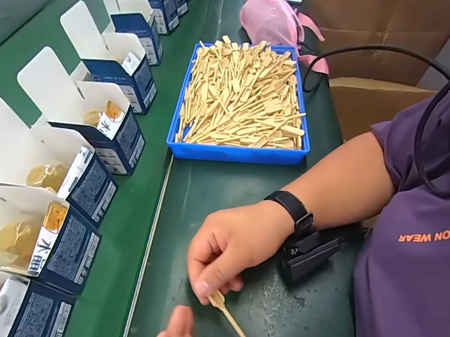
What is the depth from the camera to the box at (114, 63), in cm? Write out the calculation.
Opposite edges: (60, 18), (156, 94)
Actual size parallel to the image plane ≈ 23.0 cm
Size in pixels = √((156 - 60)² + (94 - 18)²) = 122 px
Focal length ≈ 260 px
Distance = focal length · actual size / size in pixels = 260 · 23.0 / 122 = 49.0 cm
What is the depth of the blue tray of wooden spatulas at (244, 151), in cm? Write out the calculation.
Opposite edges: (166, 137), (309, 137)
Actual size parallel to the image plane ≈ 28.4 cm
Size in pixels = 309 - 166 = 143 px
Distance = focal length · actual size / size in pixels = 260 · 28.4 / 143 = 51.6 cm
